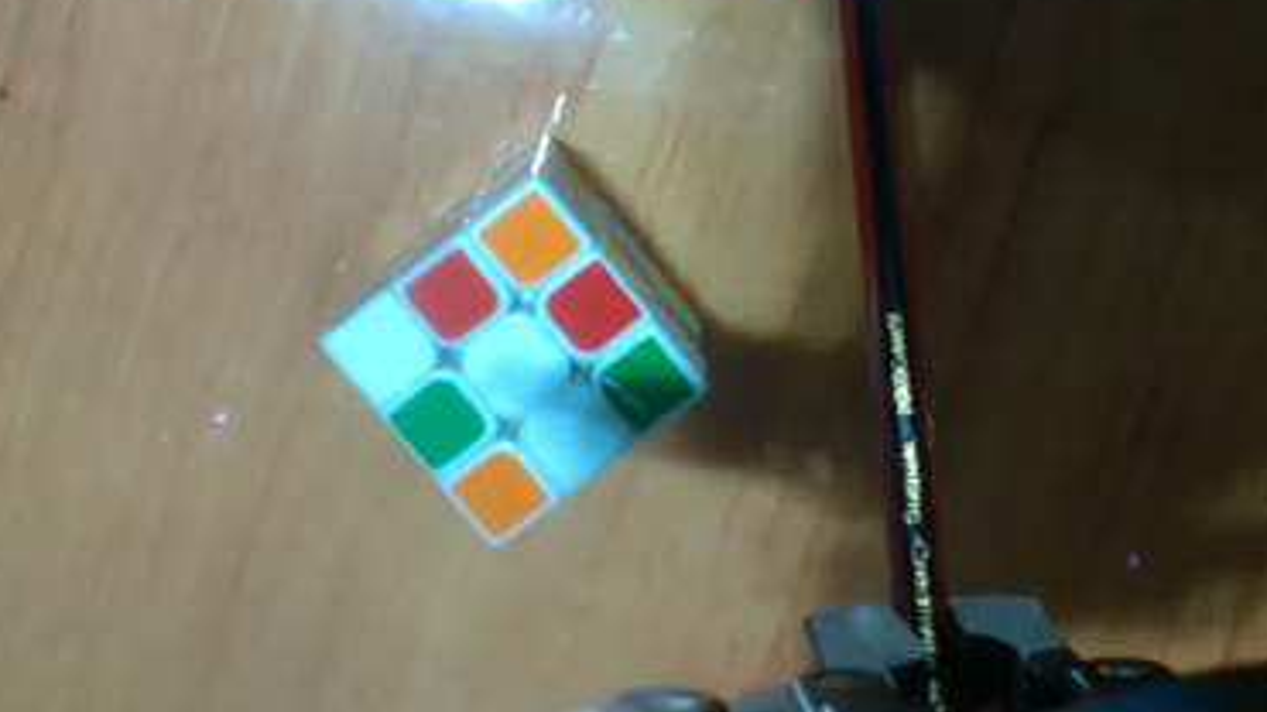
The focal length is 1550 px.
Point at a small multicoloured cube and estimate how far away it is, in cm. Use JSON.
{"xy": [522, 347], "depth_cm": 30.0}
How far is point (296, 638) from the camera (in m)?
0.375
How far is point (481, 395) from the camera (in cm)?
30.3
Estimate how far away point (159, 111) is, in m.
0.344
